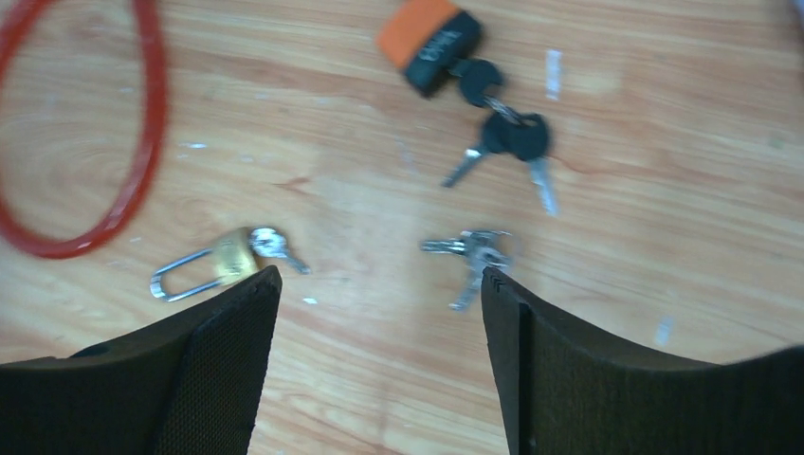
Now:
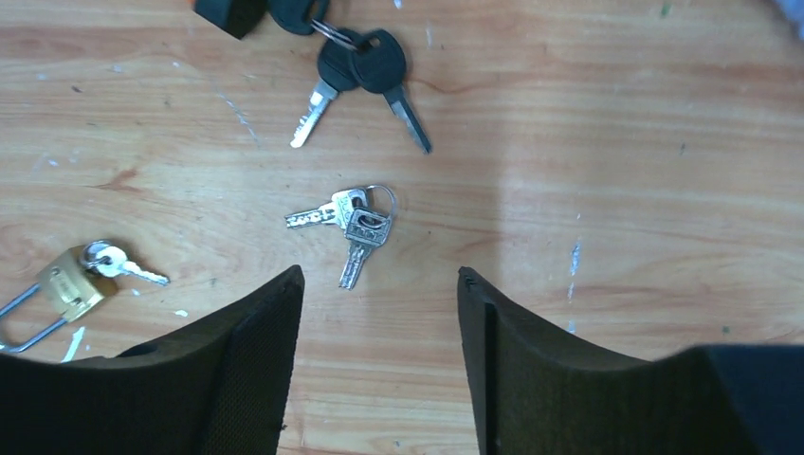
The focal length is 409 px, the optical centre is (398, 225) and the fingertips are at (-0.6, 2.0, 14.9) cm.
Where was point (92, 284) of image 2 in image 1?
[249, 260]
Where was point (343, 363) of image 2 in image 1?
[437, 376]
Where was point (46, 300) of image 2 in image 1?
[208, 264]
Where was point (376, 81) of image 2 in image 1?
[524, 151]
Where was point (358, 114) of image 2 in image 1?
[502, 173]
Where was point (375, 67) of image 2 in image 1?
[525, 141]
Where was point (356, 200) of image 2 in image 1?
[485, 240]
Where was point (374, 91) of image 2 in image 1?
[520, 158]
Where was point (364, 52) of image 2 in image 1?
[521, 128]
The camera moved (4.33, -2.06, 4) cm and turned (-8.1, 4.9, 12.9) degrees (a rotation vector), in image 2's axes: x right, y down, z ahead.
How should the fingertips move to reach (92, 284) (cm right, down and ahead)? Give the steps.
In image 1: (249, 260)
Lens distortion: small
Corrected for the turn = (249, 260) rotated by (8.1, -4.9, -12.9) degrees = (215, 240)
Shift in x = 215 − 92 = 123 px
Pixels from centre = 215 − 398 = -183 px
Depth = (focal length × move right − pixels from centre × move ahead) / shift = (409 × 4.33 − (-183) × 4) / 123 = (1770.97 − (-732)) / 123 = 2502.97 / 123 = 20.3 cm
Right of the camera ≈ -15.4 cm
Down from the camera ≈ 3.0 cm
From the fingertips = (right, down, depth) − fingertips = (-15.4, 3.0, 20.3) − (-0.6, 2.0, 14.9) = (-14.8, 1.0, 5.4) cm
If I closed now, would that point be between the fingertips? no
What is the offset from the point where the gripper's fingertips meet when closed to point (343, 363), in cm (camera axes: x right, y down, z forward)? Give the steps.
In image 1: (437, 376)
Lens distortion: small
Corrected for the turn = (437, 376) rotated by (8.1, -4.9, -12.9) degrees = (426, 305)
Shift in x = 426 − 343 = 83 px
Pixels from centre = 426 − 398 = 28 px
Depth = (focal length × move right − pixels from centre × move ahead) / shift = (409 × 4.33 − 28 × 4) / 83 = (1770.97 − 112) / 83 = 1658.97 / 83 = 20.0 cm
Right of the camera = (x − centre x) × depth / focal length = (343 − 398) × 20.0 / 409 = -2.7 cm
Down from the camera = (y − centre y) × depth / focal length = (363 − 225) × 20.0 / 409 = 6.7 cm
From the fingertips = (right, down, depth) − fingertips = (-2.7, 6.7, 20.0) − (-0.6, 2.0, 14.9) = (-2.1, 4.7, 5.1) cm
If I closed now, would that point be between the fingertips? no
